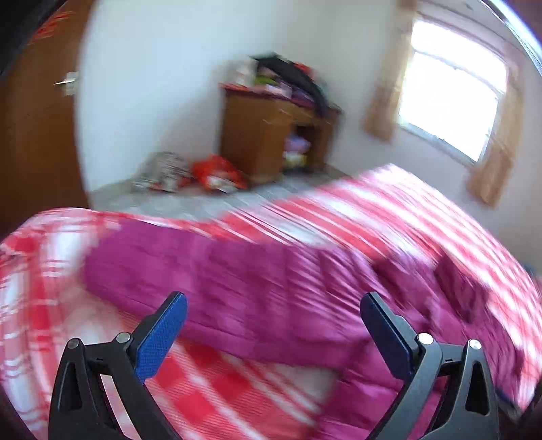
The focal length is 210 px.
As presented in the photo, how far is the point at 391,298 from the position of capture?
0.231m

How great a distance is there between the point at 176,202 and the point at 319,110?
1.483 meters

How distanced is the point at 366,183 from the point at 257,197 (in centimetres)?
112.3

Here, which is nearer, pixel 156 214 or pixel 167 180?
pixel 156 214

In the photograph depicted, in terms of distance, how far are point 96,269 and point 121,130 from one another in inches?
62.06

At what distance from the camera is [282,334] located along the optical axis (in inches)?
7.14

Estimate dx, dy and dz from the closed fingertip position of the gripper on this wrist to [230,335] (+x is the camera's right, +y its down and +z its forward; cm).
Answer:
(-4.0, 6.1, 4.5)

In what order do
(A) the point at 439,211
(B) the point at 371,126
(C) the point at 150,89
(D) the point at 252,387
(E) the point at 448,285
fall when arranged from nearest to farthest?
1. (D) the point at 252,387
2. (E) the point at 448,285
3. (A) the point at 439,211
4. (C) the point at 150,89
5. (B) the point at 371,126

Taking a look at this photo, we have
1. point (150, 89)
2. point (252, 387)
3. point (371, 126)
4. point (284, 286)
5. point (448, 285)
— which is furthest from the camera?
point (371, 126)

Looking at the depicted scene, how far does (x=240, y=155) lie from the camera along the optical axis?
1.671m

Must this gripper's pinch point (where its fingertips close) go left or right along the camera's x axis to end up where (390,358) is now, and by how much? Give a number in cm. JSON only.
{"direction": "right", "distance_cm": 5.1}

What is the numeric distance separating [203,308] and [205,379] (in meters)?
0.074

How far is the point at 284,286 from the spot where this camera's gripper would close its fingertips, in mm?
99

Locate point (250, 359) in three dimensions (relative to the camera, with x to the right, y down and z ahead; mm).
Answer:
(-21, 118, 168)

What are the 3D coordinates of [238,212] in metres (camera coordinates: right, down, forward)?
(-0.062, -0.036, 0.367)

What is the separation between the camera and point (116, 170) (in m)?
1.273

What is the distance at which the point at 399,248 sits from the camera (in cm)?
36.8

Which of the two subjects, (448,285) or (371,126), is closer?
(448,285)

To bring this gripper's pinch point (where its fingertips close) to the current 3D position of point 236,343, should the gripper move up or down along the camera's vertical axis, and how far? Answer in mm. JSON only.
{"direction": "down", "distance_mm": 67}

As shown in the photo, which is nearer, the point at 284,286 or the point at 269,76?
the point at 284,286

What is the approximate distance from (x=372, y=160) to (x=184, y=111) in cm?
194.5

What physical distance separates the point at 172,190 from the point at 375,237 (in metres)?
1.535

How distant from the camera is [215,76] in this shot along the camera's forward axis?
1381 millimetres

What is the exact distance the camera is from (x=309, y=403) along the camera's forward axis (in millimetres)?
141

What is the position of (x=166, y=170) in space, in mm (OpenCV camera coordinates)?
(-839, -495, 1444)

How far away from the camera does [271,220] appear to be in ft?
1.191

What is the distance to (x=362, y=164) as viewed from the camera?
2.124m
